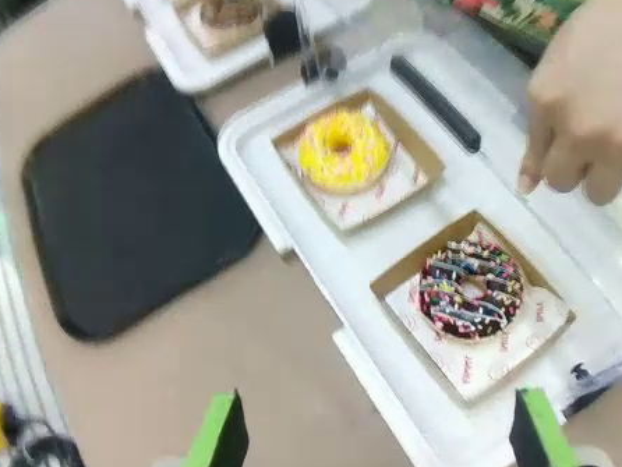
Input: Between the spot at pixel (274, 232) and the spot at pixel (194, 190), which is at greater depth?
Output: the spot at pixel (194, 190)
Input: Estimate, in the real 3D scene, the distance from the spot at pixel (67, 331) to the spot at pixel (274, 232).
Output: 26.3 cm
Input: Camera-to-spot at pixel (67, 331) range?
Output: 51.7 cm
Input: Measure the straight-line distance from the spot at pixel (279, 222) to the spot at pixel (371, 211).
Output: 8.8 cm
